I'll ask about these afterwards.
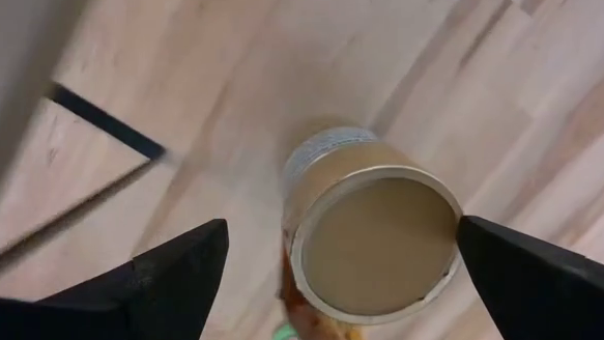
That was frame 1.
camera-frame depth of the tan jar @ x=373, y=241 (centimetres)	10
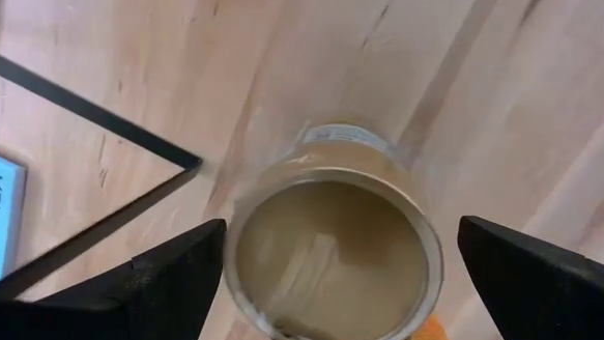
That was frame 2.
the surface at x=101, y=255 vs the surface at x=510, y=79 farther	surface at x=101, y=255
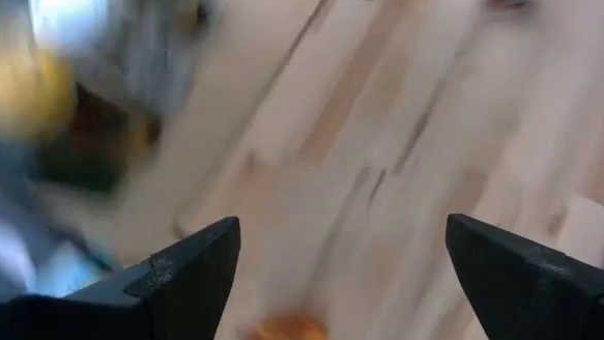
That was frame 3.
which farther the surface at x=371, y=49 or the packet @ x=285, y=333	surface at x=371, y=49
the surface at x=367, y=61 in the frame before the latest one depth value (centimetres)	17
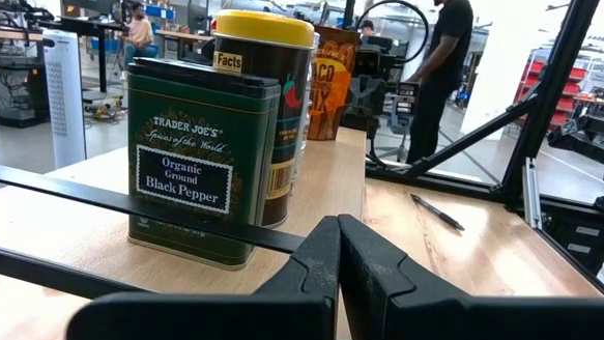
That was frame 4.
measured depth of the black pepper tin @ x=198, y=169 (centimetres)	13
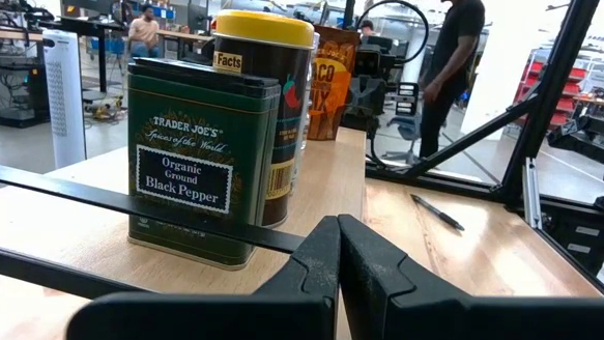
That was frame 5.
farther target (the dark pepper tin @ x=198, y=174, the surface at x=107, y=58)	surface at x=107, y=58
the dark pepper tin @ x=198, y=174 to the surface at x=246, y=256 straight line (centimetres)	4
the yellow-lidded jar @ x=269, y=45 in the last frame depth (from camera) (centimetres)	15
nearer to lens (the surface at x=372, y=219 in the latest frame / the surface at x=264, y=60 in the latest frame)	surface at x=264, y=60 in the latest frame
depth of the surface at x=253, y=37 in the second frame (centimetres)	18
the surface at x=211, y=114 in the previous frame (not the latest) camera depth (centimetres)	13
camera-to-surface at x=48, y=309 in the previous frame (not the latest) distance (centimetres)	30
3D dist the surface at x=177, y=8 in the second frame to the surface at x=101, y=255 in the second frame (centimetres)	18
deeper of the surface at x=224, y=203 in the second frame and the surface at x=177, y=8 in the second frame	surface at x=224, y=203 in the second frame
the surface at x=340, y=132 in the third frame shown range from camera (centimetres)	41
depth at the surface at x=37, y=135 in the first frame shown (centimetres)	20
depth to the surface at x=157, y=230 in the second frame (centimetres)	22
